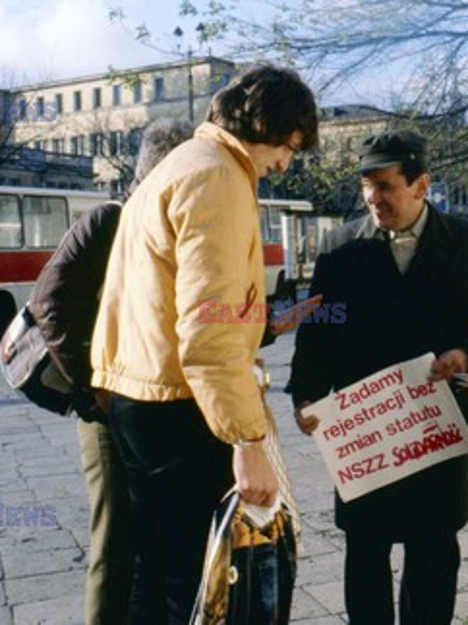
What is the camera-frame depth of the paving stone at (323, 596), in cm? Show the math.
Opposite edges: (301, 587), (343, 587)
Physical size parallel to the image plane ≈ 17.8 cm
Size in pixels = 343 − 301 = 42 px
Focal length ≈ 890 px
Depth = focal length × physical size ÷ size in pixels = 890 × 17.8 ÷ 42 = 377.2 cm
